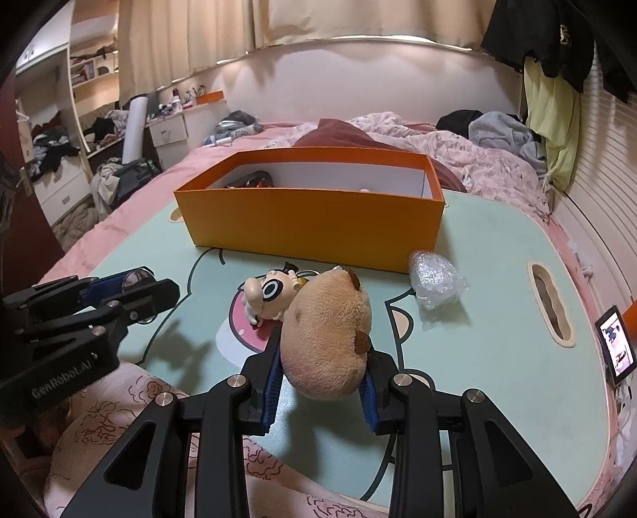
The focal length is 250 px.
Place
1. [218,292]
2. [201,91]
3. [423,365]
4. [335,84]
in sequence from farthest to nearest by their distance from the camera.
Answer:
[201,91] → [335,84] → [218,292] → [423,365]

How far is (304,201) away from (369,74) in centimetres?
131.8

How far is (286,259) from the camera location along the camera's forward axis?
215 mm

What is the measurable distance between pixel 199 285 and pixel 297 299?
0.143m

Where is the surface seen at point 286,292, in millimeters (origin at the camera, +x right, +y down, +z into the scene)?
(-20, 13, 149)

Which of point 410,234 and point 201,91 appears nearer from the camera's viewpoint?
point 410,234

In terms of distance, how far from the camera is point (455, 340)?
0.464ft

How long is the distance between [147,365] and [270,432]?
0.108 m

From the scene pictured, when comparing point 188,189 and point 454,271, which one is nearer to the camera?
point 454,271

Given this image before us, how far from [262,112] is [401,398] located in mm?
1693

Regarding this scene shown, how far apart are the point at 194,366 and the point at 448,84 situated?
146.0 cm

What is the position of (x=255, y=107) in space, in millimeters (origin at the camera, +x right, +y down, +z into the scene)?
(-419, -1071, 1311)

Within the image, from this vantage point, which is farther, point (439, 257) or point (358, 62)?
point (358, 62)

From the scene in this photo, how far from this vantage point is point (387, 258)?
18.4 centimetres

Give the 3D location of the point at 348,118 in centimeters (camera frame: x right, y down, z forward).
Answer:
(16.7, -87.7, 120.9)

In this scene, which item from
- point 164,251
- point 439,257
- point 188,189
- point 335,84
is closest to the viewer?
point 439,257

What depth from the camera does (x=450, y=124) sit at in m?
0.917

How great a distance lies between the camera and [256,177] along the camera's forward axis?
0.900 feet

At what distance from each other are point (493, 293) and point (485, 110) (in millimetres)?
1332

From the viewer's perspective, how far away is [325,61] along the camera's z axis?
0.994 metres

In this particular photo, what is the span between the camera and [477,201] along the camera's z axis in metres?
0.280

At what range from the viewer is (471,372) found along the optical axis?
0.401 feet

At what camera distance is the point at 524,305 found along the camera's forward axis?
0.493ft
